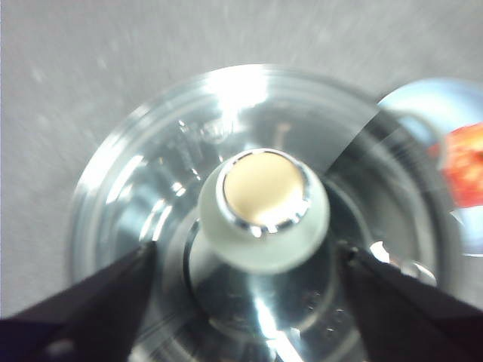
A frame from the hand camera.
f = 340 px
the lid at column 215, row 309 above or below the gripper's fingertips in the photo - below
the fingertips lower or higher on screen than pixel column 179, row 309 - higher
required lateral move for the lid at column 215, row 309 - left
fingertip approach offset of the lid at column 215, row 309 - 13 centimetres
